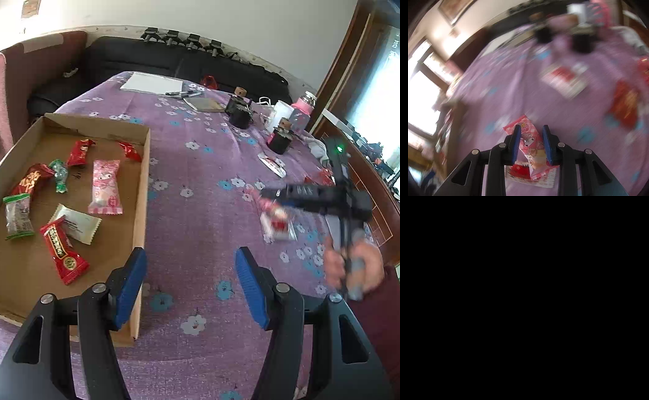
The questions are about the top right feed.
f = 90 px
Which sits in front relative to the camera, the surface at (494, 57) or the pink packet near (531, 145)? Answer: the pink packet near (531, 145)
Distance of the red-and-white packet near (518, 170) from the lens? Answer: 4.3 inches
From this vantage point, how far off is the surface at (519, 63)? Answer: 8.5 inches
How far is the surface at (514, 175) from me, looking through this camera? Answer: 4.2 inches
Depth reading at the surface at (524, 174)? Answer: 4.1 inches
